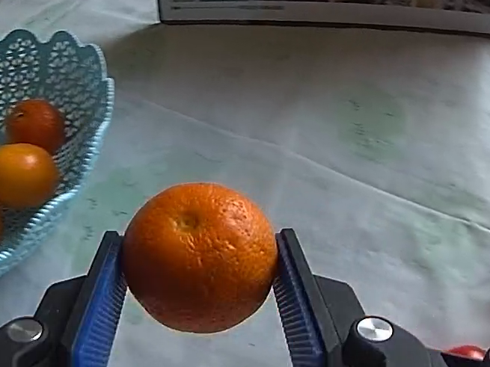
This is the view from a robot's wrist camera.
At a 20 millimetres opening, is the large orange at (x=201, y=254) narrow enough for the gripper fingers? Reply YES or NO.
NO
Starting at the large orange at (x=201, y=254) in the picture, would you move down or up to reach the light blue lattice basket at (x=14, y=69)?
up
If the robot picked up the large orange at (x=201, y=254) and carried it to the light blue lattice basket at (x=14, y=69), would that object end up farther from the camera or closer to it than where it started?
farther
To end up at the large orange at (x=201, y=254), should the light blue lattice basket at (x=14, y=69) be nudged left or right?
right
